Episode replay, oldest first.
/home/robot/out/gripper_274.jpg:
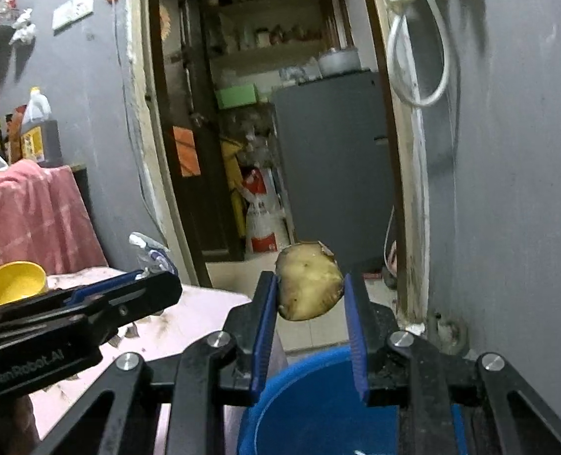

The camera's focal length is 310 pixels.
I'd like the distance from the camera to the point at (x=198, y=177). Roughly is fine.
161 centimetres
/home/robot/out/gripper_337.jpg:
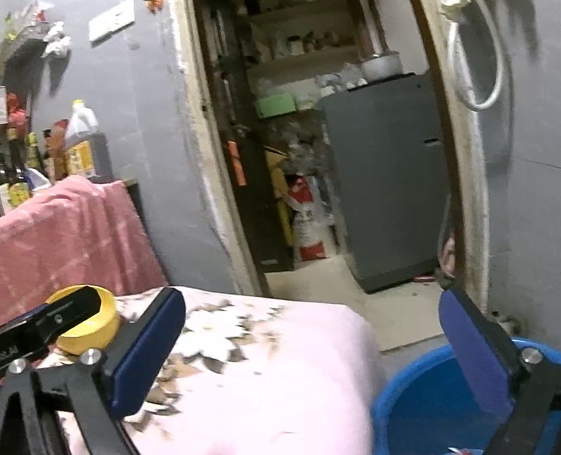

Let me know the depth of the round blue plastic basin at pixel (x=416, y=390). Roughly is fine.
35 centimetres
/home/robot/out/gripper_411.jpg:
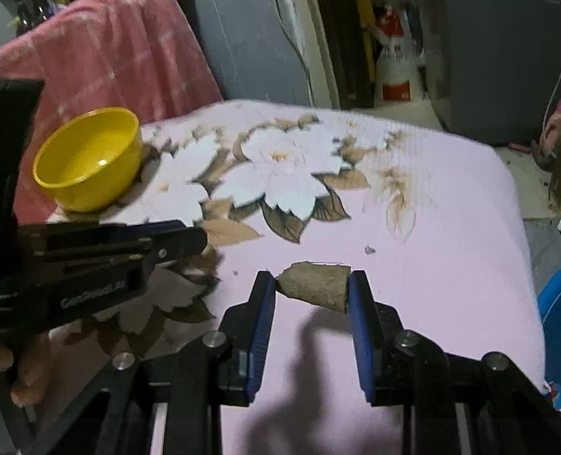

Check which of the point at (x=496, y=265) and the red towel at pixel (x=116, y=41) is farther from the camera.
the red towel at pixel (x=116, y=41)
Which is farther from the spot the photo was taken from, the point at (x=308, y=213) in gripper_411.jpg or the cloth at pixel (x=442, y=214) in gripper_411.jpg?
the point at (x=308, y=213) in gripper_411.jpg
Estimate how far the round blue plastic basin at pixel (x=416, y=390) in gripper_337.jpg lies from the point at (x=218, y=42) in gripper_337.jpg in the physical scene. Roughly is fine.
172 centimetres
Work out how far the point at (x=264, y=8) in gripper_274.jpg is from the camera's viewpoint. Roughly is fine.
169 centimetres
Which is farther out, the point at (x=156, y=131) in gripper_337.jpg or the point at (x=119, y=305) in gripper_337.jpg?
the point at (x=156, y=131) in gripper_337.jpg
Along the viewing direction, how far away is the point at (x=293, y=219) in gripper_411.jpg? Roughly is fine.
21 centimetres
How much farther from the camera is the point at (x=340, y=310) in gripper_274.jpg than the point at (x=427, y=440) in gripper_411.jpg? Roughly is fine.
111 centimetres
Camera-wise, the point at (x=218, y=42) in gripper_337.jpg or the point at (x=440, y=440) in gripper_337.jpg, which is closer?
the point at (x=440, y=440) in gripper_337.jpg
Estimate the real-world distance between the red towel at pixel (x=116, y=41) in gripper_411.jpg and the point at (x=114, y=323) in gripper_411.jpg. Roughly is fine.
42 centimetres
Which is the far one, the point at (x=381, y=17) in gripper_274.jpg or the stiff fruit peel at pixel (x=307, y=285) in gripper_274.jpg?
the point at (x=381, y=17) in gripper_274.jpg
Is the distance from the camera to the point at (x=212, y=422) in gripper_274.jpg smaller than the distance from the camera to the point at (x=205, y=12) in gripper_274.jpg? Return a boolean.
true
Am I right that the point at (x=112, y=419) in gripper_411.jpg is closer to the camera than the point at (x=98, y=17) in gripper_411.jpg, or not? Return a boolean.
true
